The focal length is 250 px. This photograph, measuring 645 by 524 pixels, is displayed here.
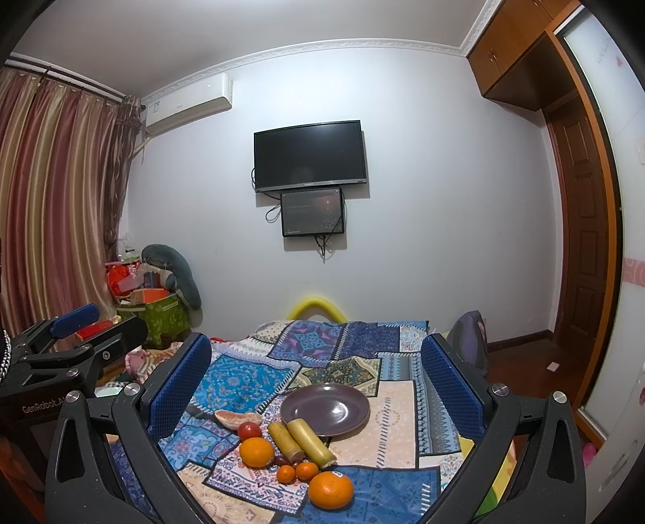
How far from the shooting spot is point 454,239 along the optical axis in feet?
4.913

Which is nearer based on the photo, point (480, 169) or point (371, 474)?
point (371, 474)

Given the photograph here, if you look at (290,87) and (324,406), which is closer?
(324,406)

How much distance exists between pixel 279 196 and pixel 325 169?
365mm

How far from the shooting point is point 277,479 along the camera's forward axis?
291 millimetres

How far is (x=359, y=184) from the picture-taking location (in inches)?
60.73

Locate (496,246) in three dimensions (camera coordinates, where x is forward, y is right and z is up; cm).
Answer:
(145.4, 131.2, 15.1)

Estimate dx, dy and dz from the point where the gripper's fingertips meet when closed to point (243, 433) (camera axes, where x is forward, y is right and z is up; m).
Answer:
(0.259, -0.139, -0.284)

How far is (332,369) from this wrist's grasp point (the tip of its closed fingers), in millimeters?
621

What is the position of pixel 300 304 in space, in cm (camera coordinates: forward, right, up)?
(167.3, -9.8, -24.8)

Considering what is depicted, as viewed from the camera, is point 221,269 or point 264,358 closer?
point 264,358

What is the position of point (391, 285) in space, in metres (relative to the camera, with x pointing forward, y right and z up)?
(1.599, 0.504, -0.124)

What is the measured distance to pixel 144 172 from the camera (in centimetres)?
174.9

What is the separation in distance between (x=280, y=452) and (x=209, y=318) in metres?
1.626

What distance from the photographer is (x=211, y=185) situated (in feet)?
5.493

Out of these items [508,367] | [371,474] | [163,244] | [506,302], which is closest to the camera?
[371,474]

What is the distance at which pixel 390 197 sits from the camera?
1.525 m

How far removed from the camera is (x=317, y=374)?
67.1cm

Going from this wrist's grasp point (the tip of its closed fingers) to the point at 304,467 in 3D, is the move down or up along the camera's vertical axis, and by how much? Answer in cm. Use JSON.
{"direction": "down", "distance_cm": 28.5}

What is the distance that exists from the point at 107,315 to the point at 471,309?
265.1 cm

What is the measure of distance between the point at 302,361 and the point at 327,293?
37.06 inches

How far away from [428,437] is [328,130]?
64.56 inches

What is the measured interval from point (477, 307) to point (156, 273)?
235.2 cm

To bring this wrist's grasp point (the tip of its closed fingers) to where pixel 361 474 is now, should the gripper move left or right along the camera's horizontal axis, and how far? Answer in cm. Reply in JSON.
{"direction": "right", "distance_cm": 7.6}

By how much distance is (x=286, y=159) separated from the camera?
1512 mm

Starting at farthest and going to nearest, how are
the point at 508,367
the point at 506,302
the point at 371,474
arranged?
the point at 506,302, the point at 508,367, the point at 371,474

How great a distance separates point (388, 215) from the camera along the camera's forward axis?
5.057 ft
